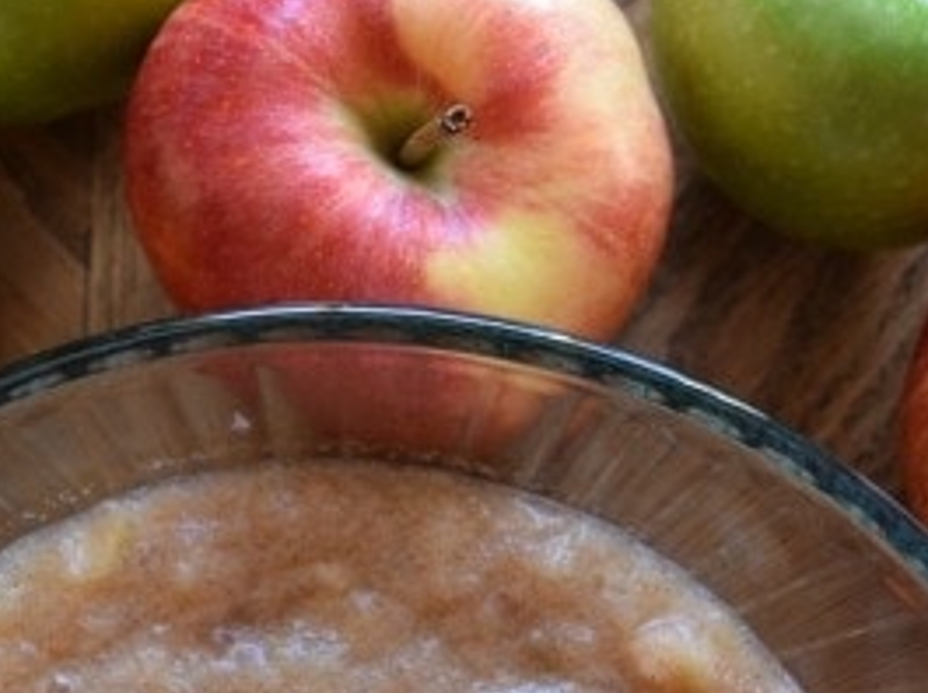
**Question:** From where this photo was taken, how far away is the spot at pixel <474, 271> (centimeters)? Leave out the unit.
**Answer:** 49.6

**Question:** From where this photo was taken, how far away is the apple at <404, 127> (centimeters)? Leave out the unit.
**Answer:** 50.9

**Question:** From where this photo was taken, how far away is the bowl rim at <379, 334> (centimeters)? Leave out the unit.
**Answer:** 47.7

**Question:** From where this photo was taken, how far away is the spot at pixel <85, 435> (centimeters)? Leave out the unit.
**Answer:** 50.3

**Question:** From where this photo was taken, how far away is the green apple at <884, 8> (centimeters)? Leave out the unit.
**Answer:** 49.8

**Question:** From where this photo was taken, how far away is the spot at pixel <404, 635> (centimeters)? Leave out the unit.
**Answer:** 48.9

